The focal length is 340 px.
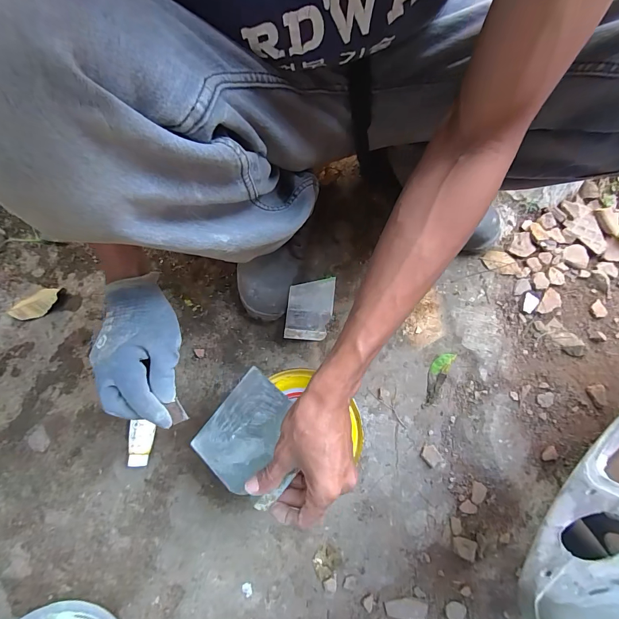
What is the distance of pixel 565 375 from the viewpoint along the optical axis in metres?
0.584

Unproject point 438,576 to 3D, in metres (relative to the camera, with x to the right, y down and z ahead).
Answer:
(0.197, 0.408, 0.524)

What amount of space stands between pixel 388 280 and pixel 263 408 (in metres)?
0.210

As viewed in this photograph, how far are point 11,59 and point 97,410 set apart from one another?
0.544 metres

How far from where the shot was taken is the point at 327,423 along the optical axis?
0.331m

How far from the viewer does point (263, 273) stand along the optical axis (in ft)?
1.805

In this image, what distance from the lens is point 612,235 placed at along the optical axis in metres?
0.617

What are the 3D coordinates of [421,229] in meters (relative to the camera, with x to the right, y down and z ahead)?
(0.102, -0.073, 0.311)

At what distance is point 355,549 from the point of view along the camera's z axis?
52.3cm

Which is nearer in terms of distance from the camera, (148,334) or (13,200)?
(13,200)

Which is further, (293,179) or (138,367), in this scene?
(293,179)

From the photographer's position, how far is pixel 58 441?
0.540 metres

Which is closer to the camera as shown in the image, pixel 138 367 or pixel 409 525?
pixel 138 367

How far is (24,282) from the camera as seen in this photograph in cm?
60.0

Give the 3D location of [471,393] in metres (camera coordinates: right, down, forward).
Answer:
(0.276, 0.143, 0.586)

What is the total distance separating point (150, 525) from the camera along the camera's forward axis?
1.684 ft

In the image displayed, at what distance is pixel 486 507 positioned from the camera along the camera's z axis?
54.4cm

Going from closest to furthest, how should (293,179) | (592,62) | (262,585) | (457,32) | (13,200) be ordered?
(13,200) → (592,62) → (457,32) → (293,179) → (262,585)

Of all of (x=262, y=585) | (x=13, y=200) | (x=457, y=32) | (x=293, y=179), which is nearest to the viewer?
(x=13, y=200)

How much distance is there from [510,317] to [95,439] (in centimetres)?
72.3

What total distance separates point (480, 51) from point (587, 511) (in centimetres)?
37.6

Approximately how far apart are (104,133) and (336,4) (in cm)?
19.8

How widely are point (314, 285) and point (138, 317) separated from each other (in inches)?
11.51
